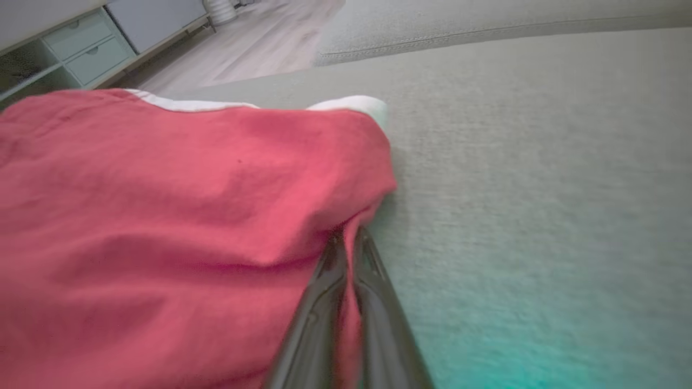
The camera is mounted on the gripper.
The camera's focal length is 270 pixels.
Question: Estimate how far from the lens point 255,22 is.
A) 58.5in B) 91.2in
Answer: B

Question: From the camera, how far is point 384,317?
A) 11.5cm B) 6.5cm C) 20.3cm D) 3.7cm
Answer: B

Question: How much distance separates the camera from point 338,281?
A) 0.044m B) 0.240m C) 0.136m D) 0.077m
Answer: D

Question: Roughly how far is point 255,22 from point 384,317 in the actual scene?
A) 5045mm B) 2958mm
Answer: B

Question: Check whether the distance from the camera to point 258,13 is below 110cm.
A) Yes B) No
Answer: B

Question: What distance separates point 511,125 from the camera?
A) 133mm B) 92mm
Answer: A

